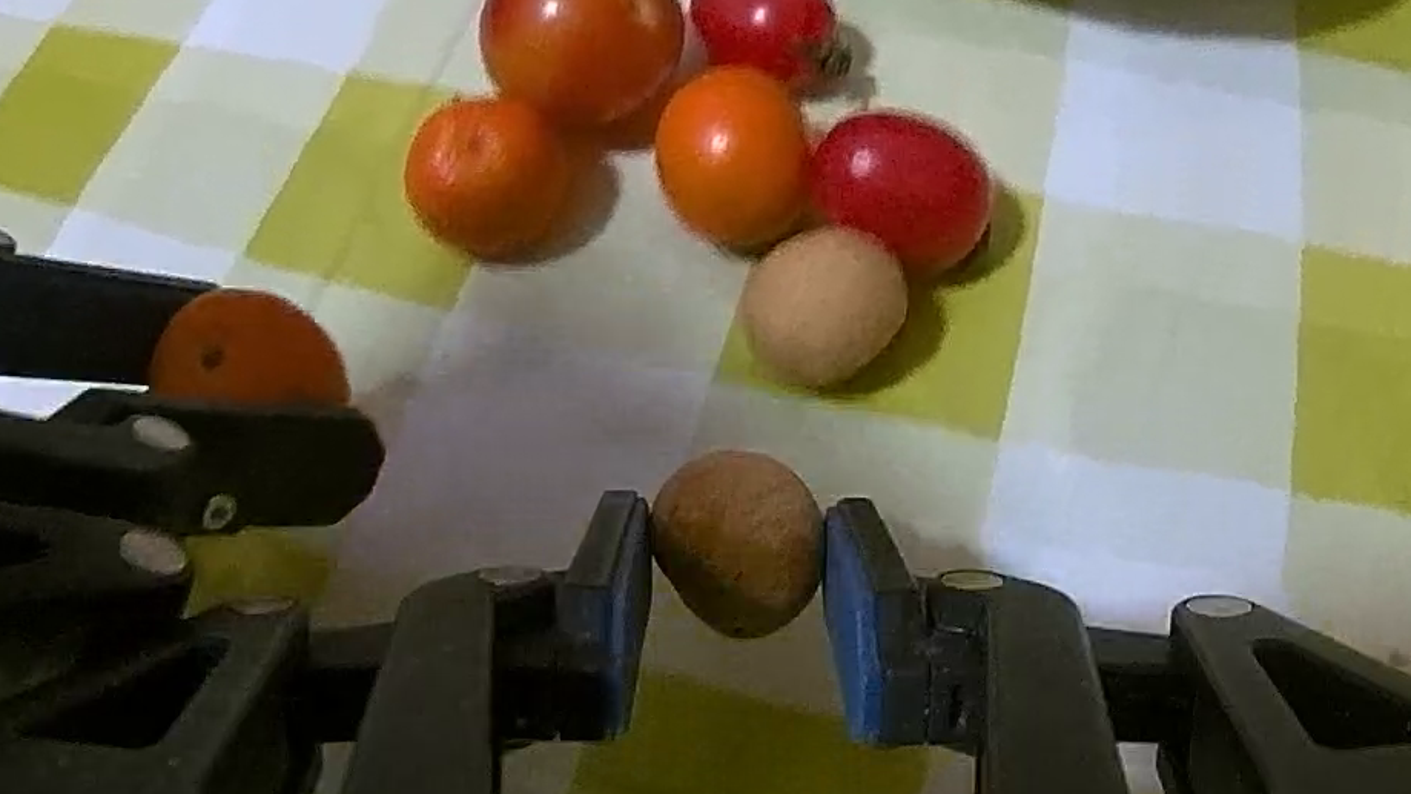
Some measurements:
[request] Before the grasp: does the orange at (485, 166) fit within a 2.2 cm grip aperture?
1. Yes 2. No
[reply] 2.
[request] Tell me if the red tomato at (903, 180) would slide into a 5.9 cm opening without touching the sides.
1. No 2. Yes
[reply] 2.
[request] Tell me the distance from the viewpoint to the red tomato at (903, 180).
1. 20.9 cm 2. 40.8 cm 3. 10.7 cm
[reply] 1.
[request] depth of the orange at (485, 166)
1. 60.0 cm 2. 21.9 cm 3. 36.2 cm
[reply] 2.
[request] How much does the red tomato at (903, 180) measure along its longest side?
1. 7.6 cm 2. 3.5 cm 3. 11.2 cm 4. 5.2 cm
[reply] 2.
